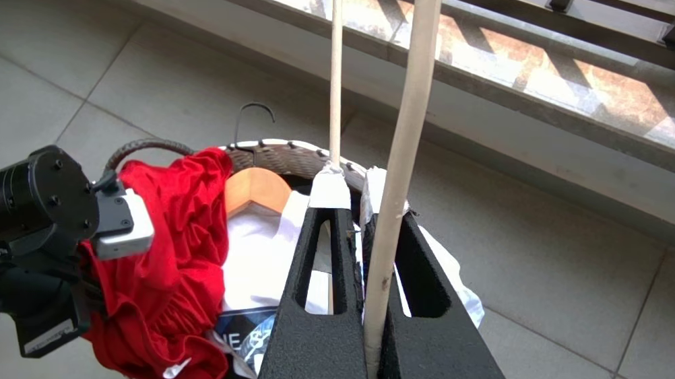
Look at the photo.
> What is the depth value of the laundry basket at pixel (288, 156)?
about 52.4cm
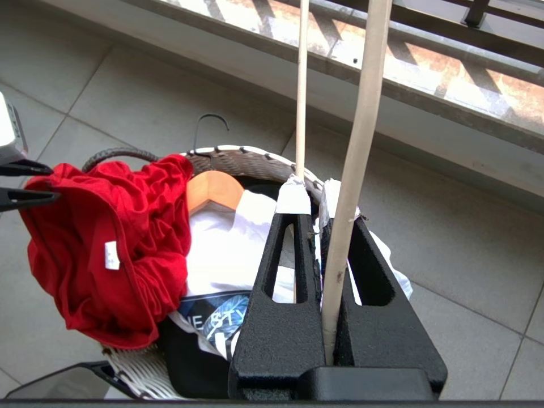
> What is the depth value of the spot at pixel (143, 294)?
about 40.5cm
